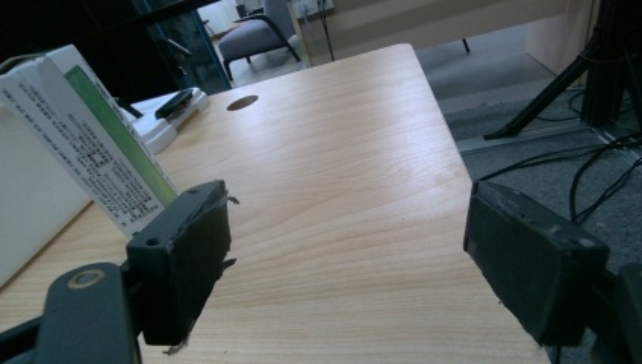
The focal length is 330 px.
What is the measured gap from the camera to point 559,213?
0.940 meters

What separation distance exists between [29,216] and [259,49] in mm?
1990

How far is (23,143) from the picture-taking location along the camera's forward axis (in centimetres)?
28.8

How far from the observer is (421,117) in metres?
0.293

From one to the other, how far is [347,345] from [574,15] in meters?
1.809

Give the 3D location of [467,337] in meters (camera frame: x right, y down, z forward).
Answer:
(0.060, 0.064, 0.134)

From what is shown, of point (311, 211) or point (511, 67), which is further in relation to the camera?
point (511, 67)

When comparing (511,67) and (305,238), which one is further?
(511,67)

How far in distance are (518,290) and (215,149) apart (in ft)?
1.124

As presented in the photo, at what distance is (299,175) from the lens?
27.5cm

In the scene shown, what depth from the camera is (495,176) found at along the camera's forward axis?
3.707 feet

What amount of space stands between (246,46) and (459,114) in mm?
1341

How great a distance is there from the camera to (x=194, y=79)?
1.881 m

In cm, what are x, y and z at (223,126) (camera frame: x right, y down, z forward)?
(-12.5, -7.1, 42.4)

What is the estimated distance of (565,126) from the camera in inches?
48.64

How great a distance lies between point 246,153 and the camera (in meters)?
0.337

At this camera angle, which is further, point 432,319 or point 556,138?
point 556,138

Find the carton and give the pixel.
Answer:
[93, 144]
